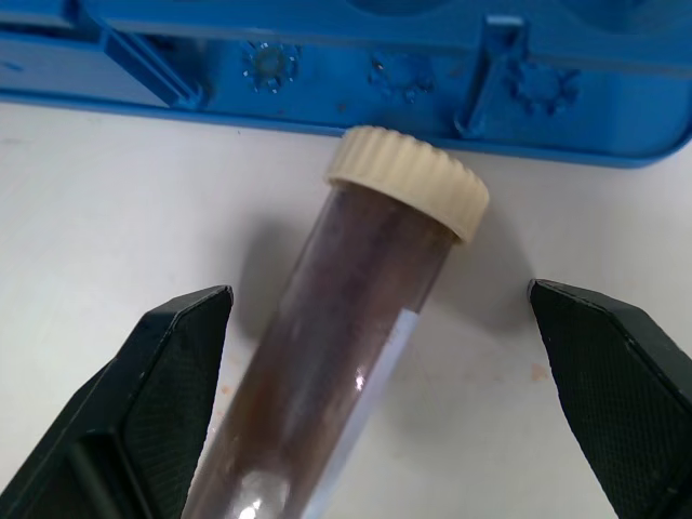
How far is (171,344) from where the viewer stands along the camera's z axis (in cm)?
6.9

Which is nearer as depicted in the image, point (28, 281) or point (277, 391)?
point (277, 391)

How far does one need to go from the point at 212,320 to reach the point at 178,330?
1.6 cm

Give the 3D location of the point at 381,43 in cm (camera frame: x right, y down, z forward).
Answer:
(0.6, -3.2, 6.3)

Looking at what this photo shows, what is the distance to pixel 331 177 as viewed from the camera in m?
0.09

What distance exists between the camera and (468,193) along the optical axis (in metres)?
0.08

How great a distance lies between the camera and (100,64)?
81 mm

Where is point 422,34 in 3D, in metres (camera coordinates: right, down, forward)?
(0.012, -0.033, 0.062)

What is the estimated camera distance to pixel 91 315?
0.11 m

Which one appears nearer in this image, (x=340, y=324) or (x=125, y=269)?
(x=340, y=324)

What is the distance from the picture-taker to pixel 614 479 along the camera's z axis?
0.07 metres

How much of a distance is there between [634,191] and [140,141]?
126mm

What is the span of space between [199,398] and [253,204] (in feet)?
0.17

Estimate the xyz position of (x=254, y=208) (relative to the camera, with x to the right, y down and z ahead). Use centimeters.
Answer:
(-2.2, -1.3, 11.0)

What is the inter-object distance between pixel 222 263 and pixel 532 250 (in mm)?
76

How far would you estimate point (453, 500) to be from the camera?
0.319 feet

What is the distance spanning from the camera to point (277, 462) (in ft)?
0.28

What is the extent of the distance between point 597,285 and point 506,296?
0.069ft

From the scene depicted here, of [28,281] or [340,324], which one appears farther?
[28,281]

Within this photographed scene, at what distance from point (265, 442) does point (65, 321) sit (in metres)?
0.07

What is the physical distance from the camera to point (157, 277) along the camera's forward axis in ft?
0.37
